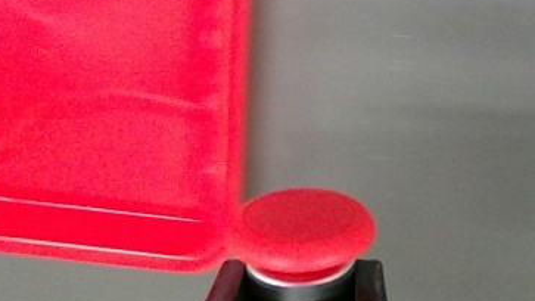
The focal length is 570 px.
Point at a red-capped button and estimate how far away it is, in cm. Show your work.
Position in the image: (308, 230)
Edge pixels: (230, 234), (375, 234)
Apparent size = 375 - 230 = 145 px
Physical size ≈ 3.7 cm
Depth = focal length · physical size / apparent size = 570 · 3.7 / 145 = 14.5 cm
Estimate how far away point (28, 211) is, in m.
0.407
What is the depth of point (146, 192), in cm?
40.4
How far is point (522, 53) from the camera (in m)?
0.354
